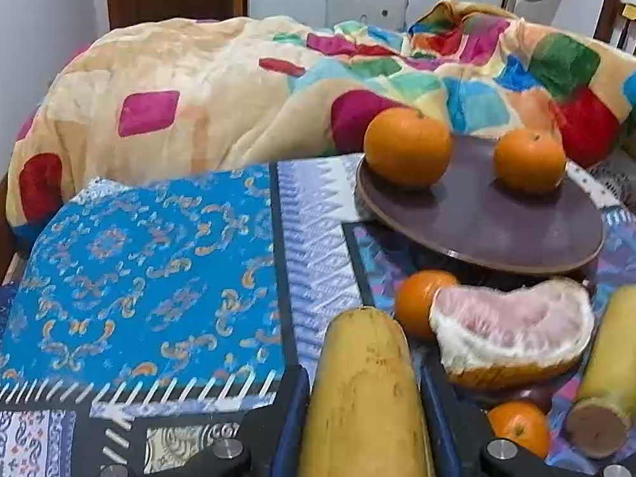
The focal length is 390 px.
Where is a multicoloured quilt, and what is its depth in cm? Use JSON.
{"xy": [173, 98], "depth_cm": 46.6}
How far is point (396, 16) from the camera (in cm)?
144.1
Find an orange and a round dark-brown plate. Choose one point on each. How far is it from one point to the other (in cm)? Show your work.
Orange: at (409, 147), depth ≈ 25.9 cm
Round dark-brown plate: at (469, 218), depth ≈ 27.9 cm
Difference in the image plane ≈ 6.5 cm
Depth difference = 27.9 − 25.9 = 2.0 cm
Total distance = √(difference in the image plane² + depth difference²) = √(6.5² + 2.0²) = 6.8 cm
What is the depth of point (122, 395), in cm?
16.2
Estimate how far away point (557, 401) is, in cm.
17.8
